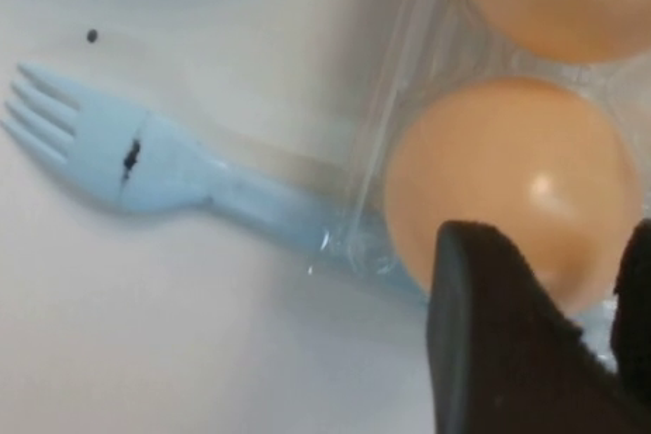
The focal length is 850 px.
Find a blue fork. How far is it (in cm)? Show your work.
Position in the image: (131, 159)
Edges: (11, 99), (318, 252)
Apparent size = √((318 − 11)² + (252 − 99)²) = 343 px
Real size ≈ 8.8 cm
Distance = focal length × real size / apparent size = 850 × 8.8 / 343 = 21.8 cm
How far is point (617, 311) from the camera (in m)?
0.120
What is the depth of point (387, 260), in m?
0.204
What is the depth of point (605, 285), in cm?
14.5
